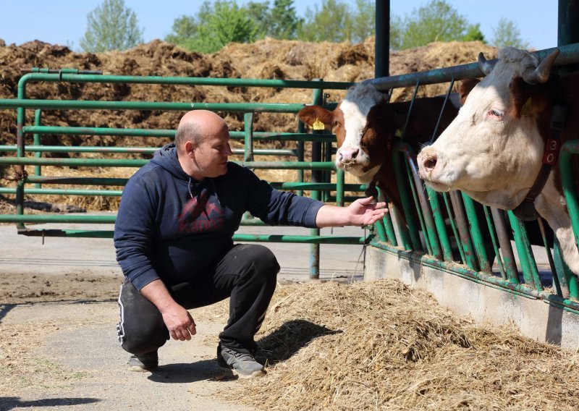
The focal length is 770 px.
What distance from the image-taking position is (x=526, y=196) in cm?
340

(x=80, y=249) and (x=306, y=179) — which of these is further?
(x=306, y=179)

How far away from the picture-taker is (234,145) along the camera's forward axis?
55.2 ft

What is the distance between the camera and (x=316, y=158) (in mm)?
7082

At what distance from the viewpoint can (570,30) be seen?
4.02 meters

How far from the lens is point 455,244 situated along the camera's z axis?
509 cm

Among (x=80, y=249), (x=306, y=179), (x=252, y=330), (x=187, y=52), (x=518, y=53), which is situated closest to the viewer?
(x=518, y=53)

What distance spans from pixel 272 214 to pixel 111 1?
53512 millimetres

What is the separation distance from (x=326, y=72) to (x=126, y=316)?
1486 cm

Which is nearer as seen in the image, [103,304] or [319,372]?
[319,372]

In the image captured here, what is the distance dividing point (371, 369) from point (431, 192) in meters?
1.65

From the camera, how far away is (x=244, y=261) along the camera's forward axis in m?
3.94

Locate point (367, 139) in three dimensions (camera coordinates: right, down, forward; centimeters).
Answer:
(55, -47, 543)

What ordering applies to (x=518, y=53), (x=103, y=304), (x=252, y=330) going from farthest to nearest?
(x=103, y=304) > (x=252, y=330) > (x=518, y=53)

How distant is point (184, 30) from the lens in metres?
67.5

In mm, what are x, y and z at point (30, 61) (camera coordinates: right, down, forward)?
(-5680, -3161, 16781)

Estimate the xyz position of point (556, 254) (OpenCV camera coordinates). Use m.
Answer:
(1.34, 0.24, 3.83)

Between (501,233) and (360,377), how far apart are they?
133 centimetres

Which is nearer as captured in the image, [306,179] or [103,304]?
[103,304]

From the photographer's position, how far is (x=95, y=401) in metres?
3.44

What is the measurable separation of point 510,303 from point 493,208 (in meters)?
0.51

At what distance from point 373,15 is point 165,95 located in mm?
31812

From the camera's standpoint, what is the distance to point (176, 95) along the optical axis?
1662 cm
